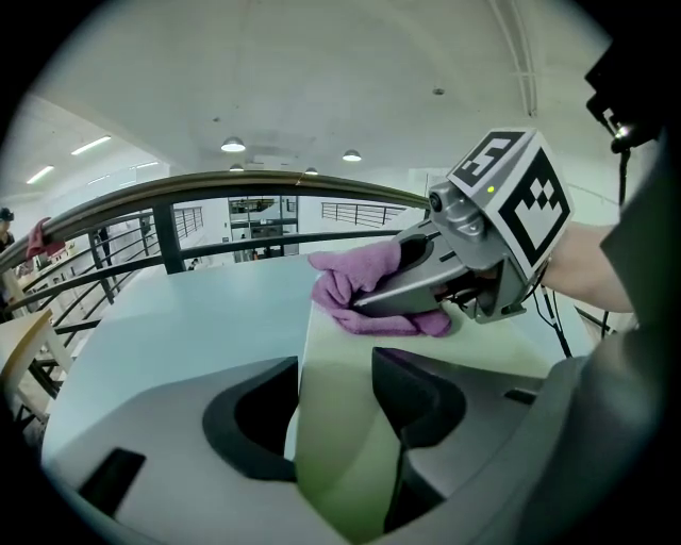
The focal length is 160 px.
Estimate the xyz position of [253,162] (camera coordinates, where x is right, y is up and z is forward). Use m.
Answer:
(-2.982, 3.790, 4.485)

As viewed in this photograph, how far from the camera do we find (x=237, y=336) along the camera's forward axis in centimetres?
16.9

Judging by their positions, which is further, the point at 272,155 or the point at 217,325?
the point at 272,155

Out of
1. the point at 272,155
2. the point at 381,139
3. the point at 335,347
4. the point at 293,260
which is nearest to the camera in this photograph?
the point at 335,347

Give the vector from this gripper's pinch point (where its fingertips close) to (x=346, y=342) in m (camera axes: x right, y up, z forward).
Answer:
(-0.004, -0.003, 0.015)

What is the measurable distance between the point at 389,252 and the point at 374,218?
5131mm

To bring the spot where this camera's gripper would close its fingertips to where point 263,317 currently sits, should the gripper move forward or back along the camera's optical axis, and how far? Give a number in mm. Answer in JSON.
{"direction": "forward", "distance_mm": 97}

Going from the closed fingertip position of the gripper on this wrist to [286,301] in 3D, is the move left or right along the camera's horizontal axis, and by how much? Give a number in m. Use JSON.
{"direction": "left", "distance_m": 0.094}

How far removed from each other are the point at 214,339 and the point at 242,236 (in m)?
6.700

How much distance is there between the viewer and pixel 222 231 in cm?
505.2

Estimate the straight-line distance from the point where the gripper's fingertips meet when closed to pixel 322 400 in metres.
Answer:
0.043

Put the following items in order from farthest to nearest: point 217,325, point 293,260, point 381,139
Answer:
point 381,139, point 293,260, point 217,325

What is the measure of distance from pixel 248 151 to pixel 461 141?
586.0 cm

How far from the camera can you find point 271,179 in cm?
44.3

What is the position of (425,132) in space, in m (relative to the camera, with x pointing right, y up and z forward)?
(1.926, 3.222, 2.743)

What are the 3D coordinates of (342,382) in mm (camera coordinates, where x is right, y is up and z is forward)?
(1, -79, 102)

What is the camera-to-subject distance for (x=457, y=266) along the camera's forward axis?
0.333 ft

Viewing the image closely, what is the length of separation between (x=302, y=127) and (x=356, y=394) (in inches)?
210.64

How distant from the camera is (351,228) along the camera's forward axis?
529.6 cm

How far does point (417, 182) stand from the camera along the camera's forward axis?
4.105 metres

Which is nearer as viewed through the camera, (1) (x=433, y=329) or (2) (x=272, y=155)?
(1) (x=433, y=329)

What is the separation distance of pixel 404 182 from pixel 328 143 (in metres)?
2.738

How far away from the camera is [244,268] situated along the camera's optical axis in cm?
34.9

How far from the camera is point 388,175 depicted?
4469mm

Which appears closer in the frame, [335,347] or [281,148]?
[335,347]

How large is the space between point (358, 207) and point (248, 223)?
13.526 ft

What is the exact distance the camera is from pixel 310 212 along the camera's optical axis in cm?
679.1
